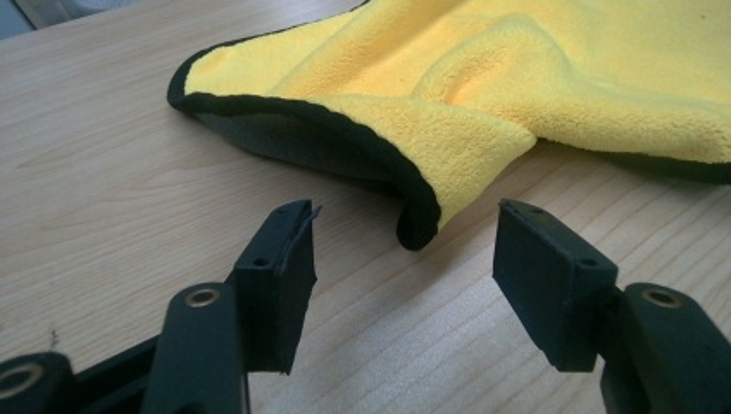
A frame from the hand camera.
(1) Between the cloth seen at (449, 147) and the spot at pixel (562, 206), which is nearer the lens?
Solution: The cloth seen at (449, 147).
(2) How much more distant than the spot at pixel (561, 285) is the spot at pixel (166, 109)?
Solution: 14.7cm.
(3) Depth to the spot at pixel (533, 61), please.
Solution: 15.9cm.
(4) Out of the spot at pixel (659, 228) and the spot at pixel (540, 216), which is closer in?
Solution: The spot at pixel (540, 216).
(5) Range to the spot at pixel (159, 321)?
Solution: 13.7cm.
